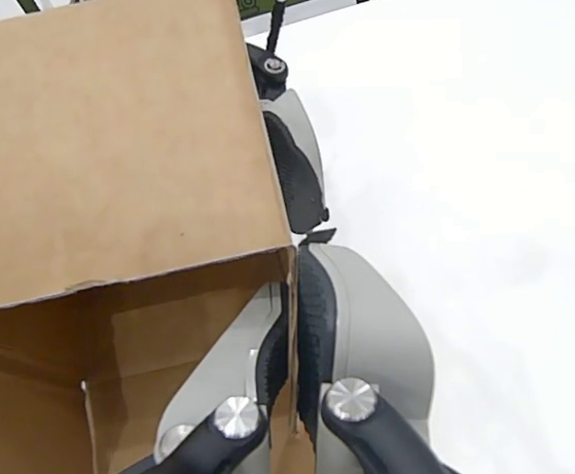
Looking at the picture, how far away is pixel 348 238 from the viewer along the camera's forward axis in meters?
0.372

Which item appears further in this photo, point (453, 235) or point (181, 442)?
point (453, 235)

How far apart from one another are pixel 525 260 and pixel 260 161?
263mm

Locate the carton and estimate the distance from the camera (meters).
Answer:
[82, 148], 0.120 meters

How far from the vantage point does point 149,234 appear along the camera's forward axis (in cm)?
11.0

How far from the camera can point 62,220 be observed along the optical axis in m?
0.113

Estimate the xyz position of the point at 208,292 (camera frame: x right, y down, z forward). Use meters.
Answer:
(-0.029, 0.019, 0.179)

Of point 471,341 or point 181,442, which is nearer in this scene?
point 181,442

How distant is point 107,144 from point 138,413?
0.095 metres

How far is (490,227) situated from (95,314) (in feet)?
0.878

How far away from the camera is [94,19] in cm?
13.6

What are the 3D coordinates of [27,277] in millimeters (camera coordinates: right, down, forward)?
(-56, 8, 108)

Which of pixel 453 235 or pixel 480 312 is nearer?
pixel 480 312

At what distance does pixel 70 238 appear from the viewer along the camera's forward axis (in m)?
0.111

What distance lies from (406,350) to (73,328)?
0.124 metres

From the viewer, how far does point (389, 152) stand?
0.406m

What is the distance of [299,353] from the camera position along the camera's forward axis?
112 millimetres

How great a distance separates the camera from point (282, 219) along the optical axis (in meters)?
0.110
